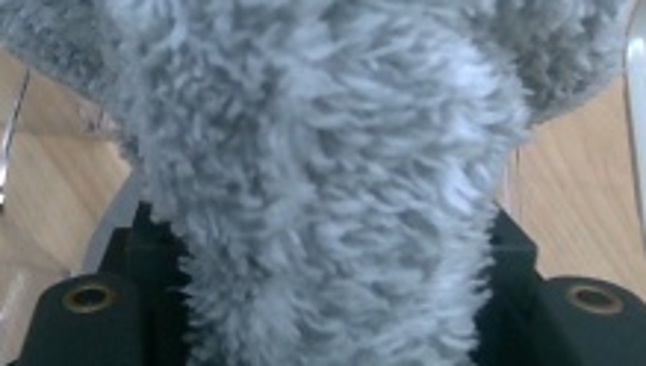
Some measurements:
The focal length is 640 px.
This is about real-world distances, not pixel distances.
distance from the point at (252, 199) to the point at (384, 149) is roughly 14 millimetres
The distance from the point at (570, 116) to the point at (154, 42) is 238 millimetres.
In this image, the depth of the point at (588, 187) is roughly 260 millimetres.
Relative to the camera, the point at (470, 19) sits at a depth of 64 millimetres.
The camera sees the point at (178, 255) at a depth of 73 millimetres.
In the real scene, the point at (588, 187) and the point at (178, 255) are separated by 221 millimetres, point to point.
